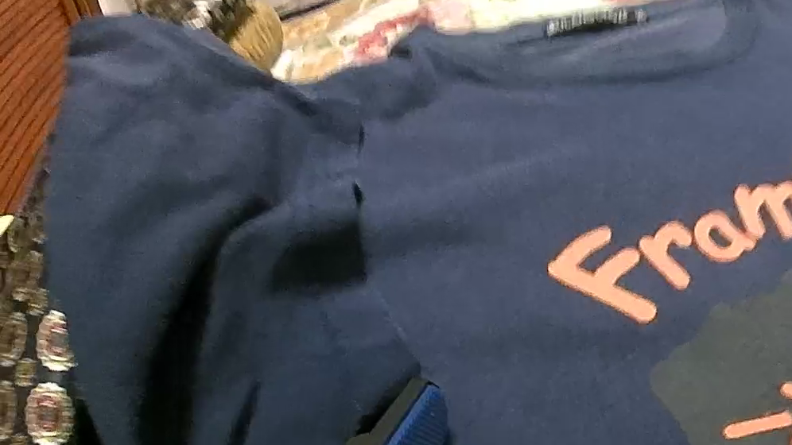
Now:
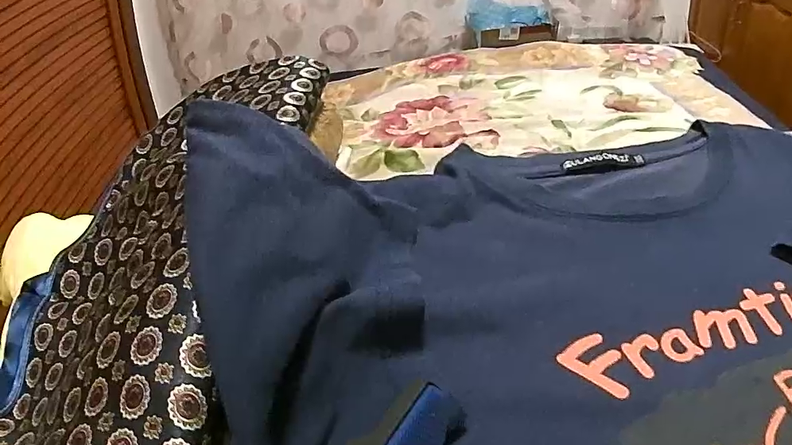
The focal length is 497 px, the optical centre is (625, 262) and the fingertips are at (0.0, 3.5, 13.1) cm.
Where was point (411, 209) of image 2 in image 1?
[354, 102]
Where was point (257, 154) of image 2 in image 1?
[136, 63]
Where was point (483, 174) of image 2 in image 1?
[446, 49]
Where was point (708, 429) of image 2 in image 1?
[776, 355]
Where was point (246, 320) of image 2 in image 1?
[107, 275]
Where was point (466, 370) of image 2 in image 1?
[427, 299]
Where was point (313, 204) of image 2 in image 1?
[215, 111]
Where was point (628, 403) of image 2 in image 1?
[656, 326]
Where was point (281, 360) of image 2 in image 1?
[159, 320]
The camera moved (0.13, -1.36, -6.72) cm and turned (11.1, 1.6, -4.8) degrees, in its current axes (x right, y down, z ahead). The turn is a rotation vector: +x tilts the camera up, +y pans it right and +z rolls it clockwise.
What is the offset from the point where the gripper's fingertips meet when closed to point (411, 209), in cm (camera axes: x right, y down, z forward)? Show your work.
Match in image 1: (354, 102)
Lens distortion: too large to triangulate
Depth: about 26.4 cm
Right of the camera: about -12.2 cm
Down from the camera: about -3.1 cm
From the fingertips = (right, down, depth) - fingertips = (-12.2, -3.1, 26.4) - (0.0, 3.5, 13.1) = (-12.2, -6.6, 13.3) cm
Between the fingers? no
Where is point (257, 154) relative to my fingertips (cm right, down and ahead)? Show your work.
Match in image 1: (136, 63)
Lens distortion: too large to triangulate
Depth: about 16.7 cm
Right of the camera: about -15.9 cm
Down from the camera: about -4.7 cm
From the fingertips = (right, down, depth) - fingertips = (-15.9, -4.7, 16.7) - (0.0, 3.5, 13.1) = (-15.9, -8.2, 3.6) cm
Between the fingers? no
